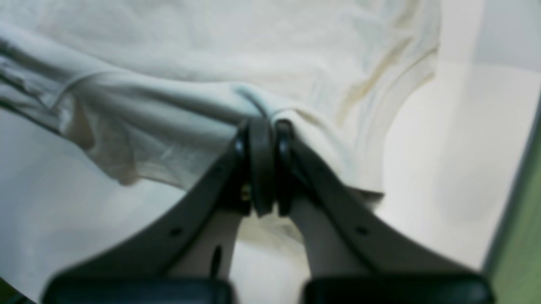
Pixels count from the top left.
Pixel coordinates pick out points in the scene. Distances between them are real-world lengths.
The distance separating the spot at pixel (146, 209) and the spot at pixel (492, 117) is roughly 337 mm.
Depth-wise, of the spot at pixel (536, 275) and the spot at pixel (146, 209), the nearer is the spot at pixel (146, 209).
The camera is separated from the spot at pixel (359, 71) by 206 mm.
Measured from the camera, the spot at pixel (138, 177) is 189 mm away.
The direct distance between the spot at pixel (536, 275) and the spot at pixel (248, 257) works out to 307 mm.
